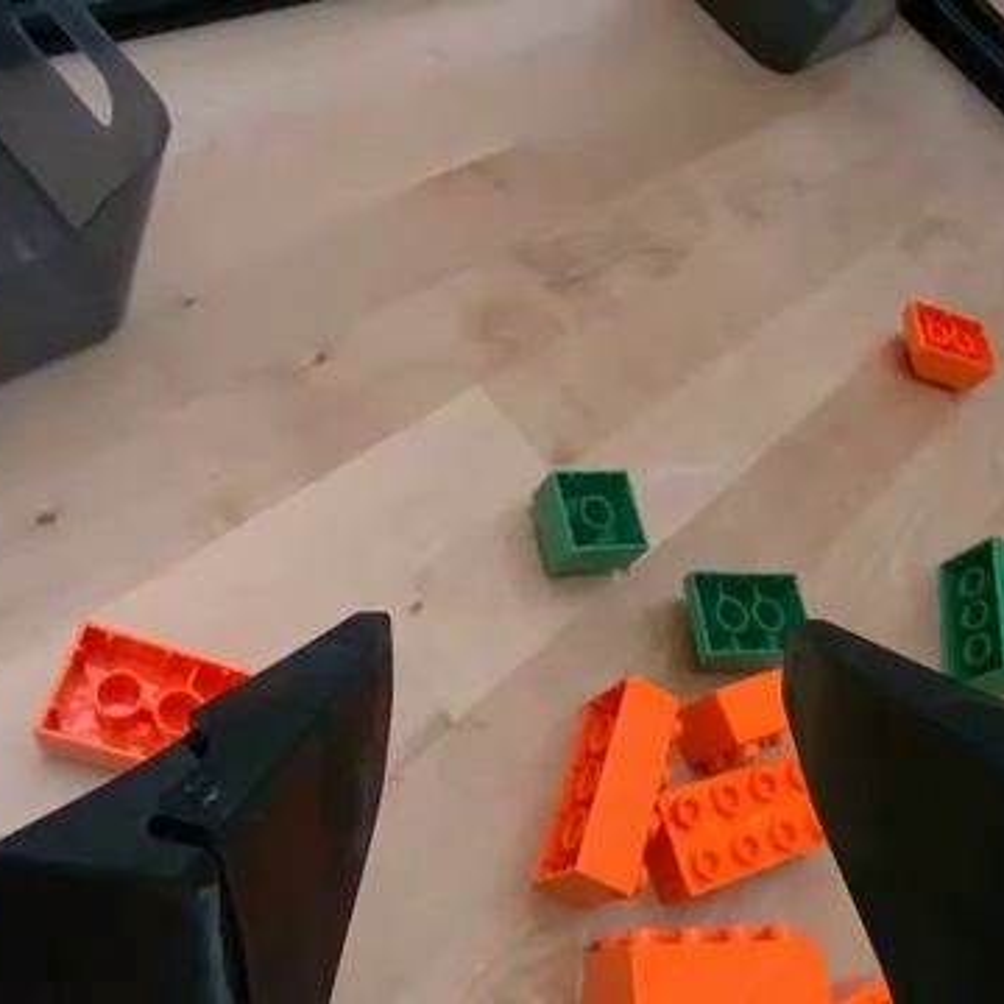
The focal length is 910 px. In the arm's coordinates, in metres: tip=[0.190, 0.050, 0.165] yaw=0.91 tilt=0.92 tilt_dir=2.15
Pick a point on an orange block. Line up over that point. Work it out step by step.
Orange block: at (589, 874)
Where the gripper would land: (292, 866)
Offset right in the image ≈ 0.078 m
Offset up in the image ≈ -0.003 m
Image right, in the arm's axes = (cos(yaw), sin(yaw)) = (cos(0.91), sin(0.91)) = (0.614, 0.790)
Image up, in the arm's axes = (-sin(yaw), cos(yaw)) = (-0.790, 0.614)
Move = offset right · image right + offset up · image up = 0.078 · (0.614, 0.790) + (-0.003) · (-0.790, 0.614) = (0.050, 0.060) m
Goal = tip + move = (0.190, 0.050) + (0.050, 0.060) = (0.240, 0.110) m
Distance to move = √(0.050² + 0.060²) = 0.078 m
Lined up to begin with (within 0.02 m)? 0.078 ≥ 0.02, so no
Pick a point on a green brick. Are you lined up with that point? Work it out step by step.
Green brick: at (985, 575)
Where the gripper would land: (292, 866)
Offset right in the image ≈ 0.272 m
Offset up in the image ≈ 0.123 m
Image right, in the arm's axes = (cos(yaw), sin(yaw)) = (cos(0.91), sin(0.91)) = (0.614, 0.790)
Image up, in the arm's axes = (-sin(yaw), cos(yaw)) = (-0.790, 0.614)
Move = offset right · image right + offset up · image up = 0.272 · (0.614, 0.790) + 0.123 · (-0.790, 0.614) = (0.070, 0.290) m
Goal = tip + move = (0.190, 0.050) + (0.070, 0.290) = (0.260, 0.340) m
Distance to move = √(0.070² + 0.290²) = 0.298 m
Lined up (within 0.02 m)? 0.298 ≥ 0.02, so no
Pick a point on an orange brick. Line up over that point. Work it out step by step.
Orange brick: at (732, 723)
Where the gripper would land: (292, 866)
Offset right in the image ≈ 0.131 m
Offset up in the image ≈ 0.045 m
Image right, in the arm's axes = (cos(yaw), sin(yaw)) = (cos(0.91), sin(0.91)) = (0.614, 0.790)
Image up, in the arm's axes = (-sin(yaw), cos(yaw)) = (-0.790, 0.614)
Move = offset right · image right + offset up · image up = 0.131 · (0.614, 0.790) + 0.045 · (-0.790, 0.614) = (0.045, 0.131) m
Goal = tip + move = (0.190, 0.050) + (0.045, 0.131) = (0.235, 0.181) m
Distance to move = √(0.045² + 0.131²) = 0.139 m
Lined up to begin with (within 0.02 m)? 0.139 ≥ 0.02, so no
